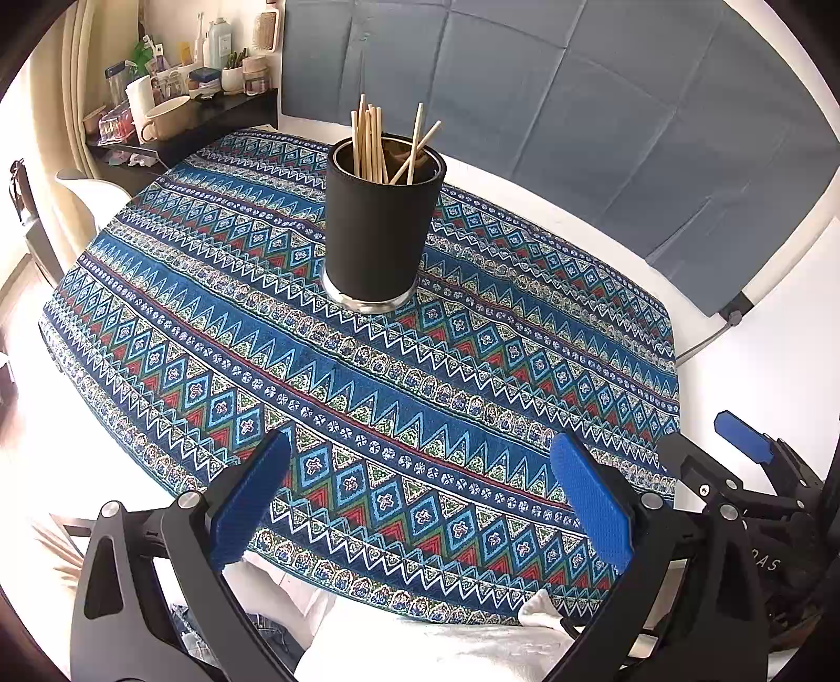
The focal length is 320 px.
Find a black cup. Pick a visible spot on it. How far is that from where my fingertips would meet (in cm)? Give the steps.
Where the fingertips would meet: at (418, 426), depth: about 13.1 cm
Black cup: at (377, 226), depth: about 26.6 cm
Ahead = object depth - fingertip depth = 26.6 - 13.1 = 13.5 cm
Right of the fingertips: about -3.5 cm
Down from the fingertips: about -13.5 cm
Total distance = sqrt(ahead^2 + right^2 + down^2) = sqrt(13.5^2 + (-3.5)^2 + (-13.5)^2) = 19.4 cm
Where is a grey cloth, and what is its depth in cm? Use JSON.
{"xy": [561, 95], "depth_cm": 39.3}
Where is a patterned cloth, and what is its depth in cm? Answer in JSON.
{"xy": [193, 325], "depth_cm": 30.7}
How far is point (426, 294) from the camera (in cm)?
39.7
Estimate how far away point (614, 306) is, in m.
0.461
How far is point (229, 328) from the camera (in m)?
0.317
